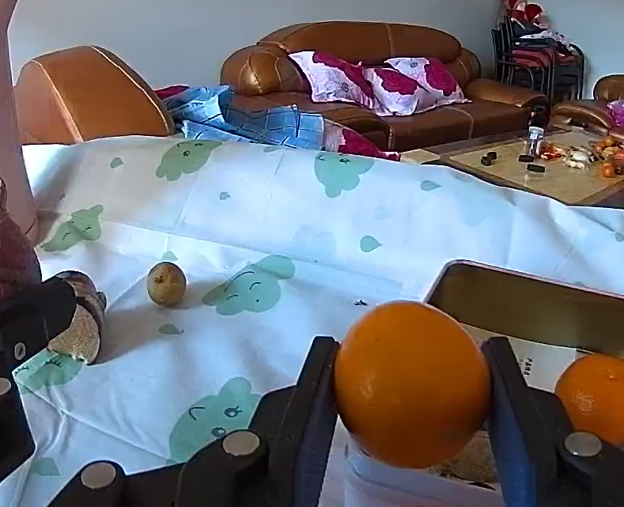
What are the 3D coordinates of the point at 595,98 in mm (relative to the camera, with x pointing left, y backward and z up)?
(-2234, -3261, 1244)

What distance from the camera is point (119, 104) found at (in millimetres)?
1212

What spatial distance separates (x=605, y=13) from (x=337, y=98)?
2.867 metres

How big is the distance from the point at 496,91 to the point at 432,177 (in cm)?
328.4

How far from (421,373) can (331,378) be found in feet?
0.067

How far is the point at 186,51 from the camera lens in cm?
248.8

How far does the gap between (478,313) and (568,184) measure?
1434 millimetres

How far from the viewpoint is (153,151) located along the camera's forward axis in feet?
1.334

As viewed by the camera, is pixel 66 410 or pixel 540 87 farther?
pixel 540 87

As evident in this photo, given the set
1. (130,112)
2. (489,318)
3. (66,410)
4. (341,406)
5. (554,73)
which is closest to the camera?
(341,406)

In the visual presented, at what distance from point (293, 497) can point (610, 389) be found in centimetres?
17.6

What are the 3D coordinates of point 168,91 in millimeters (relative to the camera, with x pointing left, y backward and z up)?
(622, -1904, 659)

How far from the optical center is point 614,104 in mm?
2852

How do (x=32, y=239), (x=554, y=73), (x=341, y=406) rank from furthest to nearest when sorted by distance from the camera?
1. (x=554, y=73)
2. (x=32, y=239)
3. (x=341, y=406)

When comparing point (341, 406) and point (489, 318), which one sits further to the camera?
point (489, 318)

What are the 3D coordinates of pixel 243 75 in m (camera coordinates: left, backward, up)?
(0.399, -2.503, 0.949)

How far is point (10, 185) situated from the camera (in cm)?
34.1

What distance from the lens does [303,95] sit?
2.397 meters

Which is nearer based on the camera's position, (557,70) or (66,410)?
(66,410)

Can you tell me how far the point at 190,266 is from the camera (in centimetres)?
34.7

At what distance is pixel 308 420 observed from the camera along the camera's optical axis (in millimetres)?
86

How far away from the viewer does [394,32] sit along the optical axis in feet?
9.907

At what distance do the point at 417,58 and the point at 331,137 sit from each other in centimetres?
188.3
